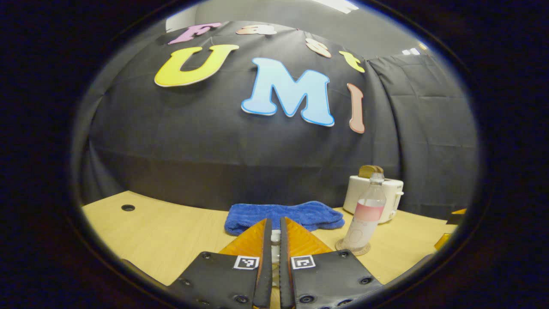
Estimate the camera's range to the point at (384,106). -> Somewhere near 60.4 centimetres.
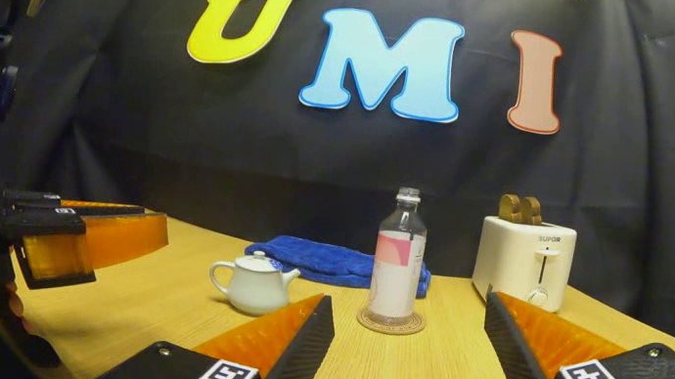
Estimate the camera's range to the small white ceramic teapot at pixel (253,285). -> Somewhere near 32.1 centimetres.
